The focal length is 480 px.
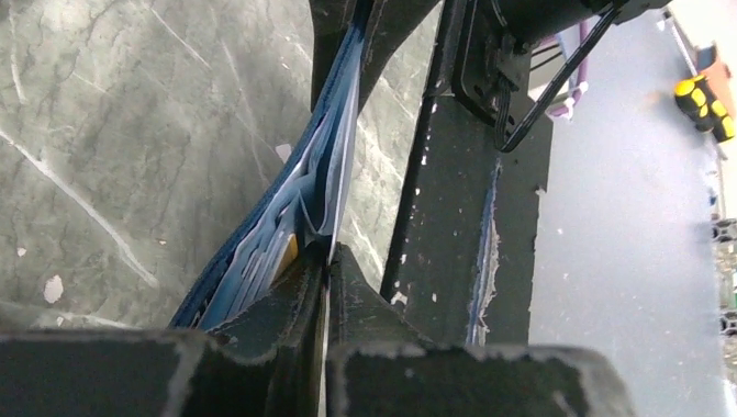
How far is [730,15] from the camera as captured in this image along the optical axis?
2.636ft

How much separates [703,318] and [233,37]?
57.6 centimetres

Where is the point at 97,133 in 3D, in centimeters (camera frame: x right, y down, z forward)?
(-9.8, -2.7, 16.6)

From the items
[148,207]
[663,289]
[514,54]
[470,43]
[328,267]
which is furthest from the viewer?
[663,289]

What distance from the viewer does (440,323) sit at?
26.3 cm

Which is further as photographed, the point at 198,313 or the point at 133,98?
the point at 133,98

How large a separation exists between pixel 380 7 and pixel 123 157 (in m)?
0.113

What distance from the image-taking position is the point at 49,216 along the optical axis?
0.501 ft

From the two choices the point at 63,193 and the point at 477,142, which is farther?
the point at 477,142

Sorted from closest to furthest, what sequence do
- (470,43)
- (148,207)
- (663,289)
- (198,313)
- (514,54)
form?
1. (198,313)
2. (148,207)
3. (470,43)
4. (514,54)
5. (663,289)

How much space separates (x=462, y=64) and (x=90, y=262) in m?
0.242

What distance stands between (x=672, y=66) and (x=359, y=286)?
0.701m

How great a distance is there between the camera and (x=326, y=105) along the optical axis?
0.387 ft

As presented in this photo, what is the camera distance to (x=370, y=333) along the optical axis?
8.0 centimetres

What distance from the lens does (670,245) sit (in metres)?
0.509

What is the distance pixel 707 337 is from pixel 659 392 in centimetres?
16.0

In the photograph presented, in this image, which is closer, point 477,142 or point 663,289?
point 477,142

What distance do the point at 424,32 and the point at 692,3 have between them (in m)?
0.720

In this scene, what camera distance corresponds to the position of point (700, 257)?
56.9 cm

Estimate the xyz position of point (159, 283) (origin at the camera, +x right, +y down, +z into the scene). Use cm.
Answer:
(-7.7, 2.8, 17.2)

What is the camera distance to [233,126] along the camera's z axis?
203 mm

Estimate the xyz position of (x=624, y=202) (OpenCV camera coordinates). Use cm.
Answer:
(23.9, -0.6, 45.1)

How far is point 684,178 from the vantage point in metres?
0.583
